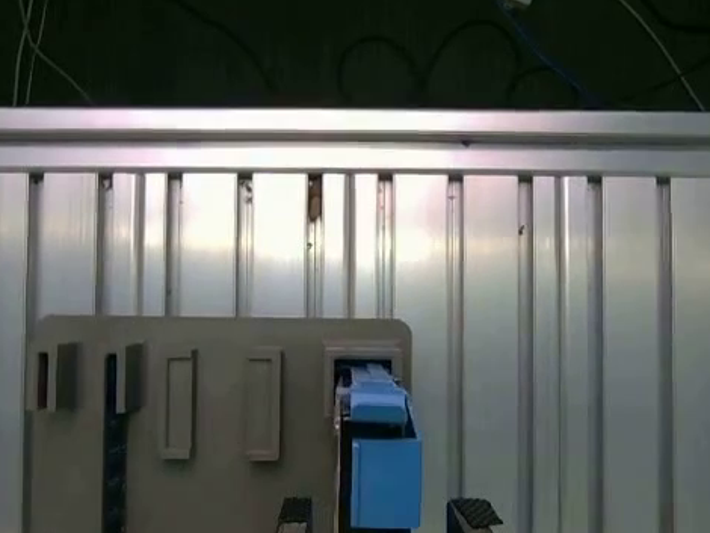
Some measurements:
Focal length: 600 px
[request] what's the gap in depth from pixel (224, 255) to pixel (559, 80)
[a] 105 in
[b] 185 in
[c] 60 in
[d] 34 in
[reply] d
[request] How far away does pixel (388, 47) sit from the point where this was shot?
[a] 24 in
[b] 47 in
[reply] b
[request] Which has the larger distance to the camera, pixel (9, 58) or pixel (488, 275)?
[a] pixel (9, 58)
[b] pixel (488, 275)
[reply] a
[request] Is pixel (511, 147) at less than 30 in from the camera?
[a] No
[b] Yes
[reply] b
